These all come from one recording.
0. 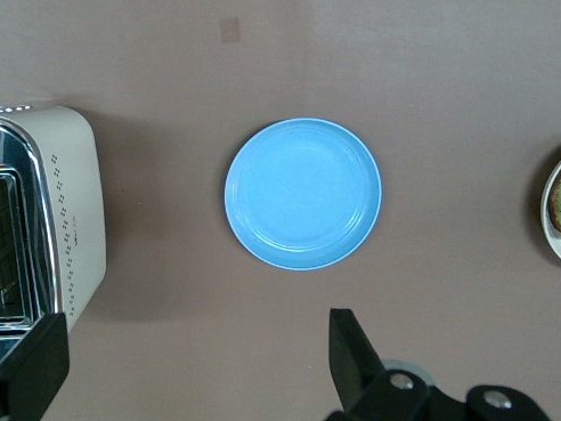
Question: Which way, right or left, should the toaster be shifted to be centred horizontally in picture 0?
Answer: Right.

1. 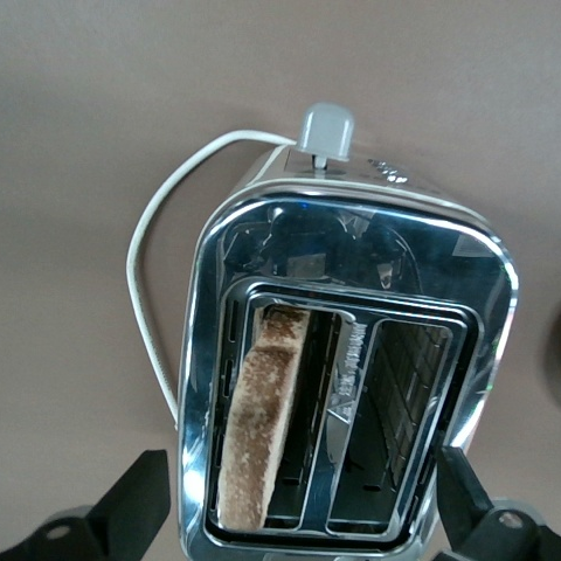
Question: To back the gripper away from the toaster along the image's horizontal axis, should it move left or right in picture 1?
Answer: Left.

